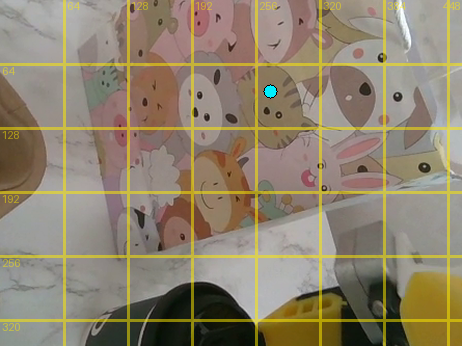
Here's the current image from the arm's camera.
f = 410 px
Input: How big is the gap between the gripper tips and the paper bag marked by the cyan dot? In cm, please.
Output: 17.5
